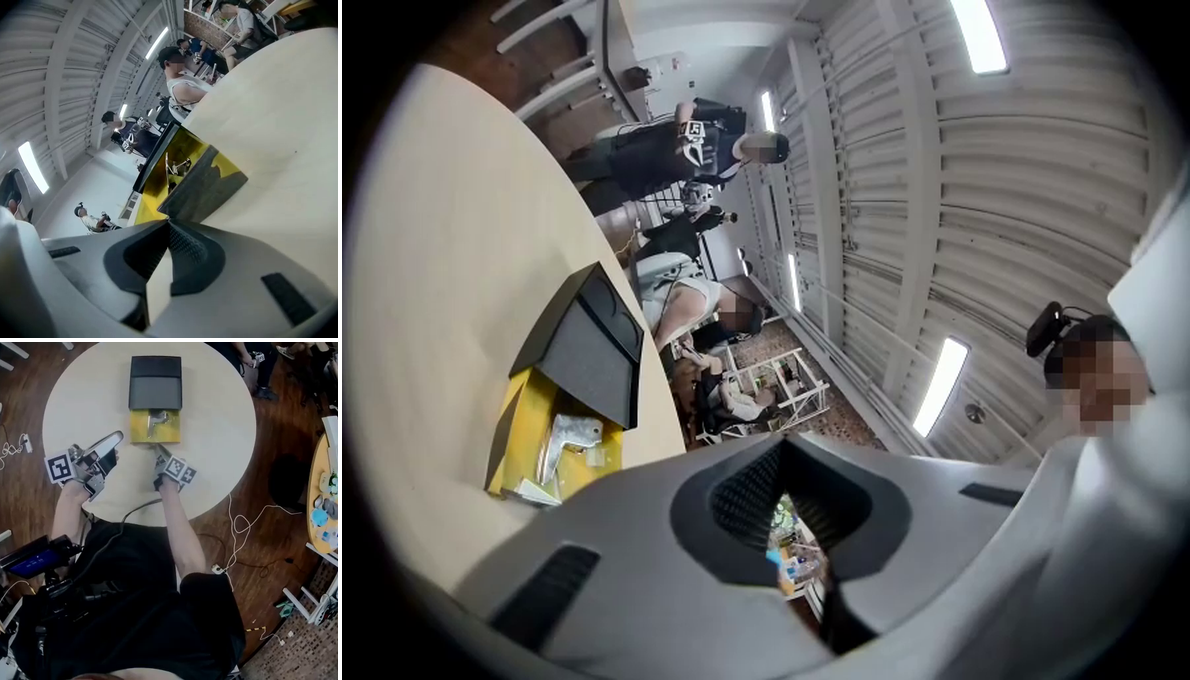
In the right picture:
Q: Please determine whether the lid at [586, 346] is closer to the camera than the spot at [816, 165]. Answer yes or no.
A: Yes.
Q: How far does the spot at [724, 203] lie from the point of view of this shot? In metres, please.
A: 4.44
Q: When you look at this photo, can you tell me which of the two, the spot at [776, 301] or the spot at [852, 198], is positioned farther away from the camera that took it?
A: spot at [776, 301]
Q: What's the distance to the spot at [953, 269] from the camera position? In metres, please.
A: 1.32
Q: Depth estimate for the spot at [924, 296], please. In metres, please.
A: 1.65
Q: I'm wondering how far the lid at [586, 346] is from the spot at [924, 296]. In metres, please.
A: 2.29
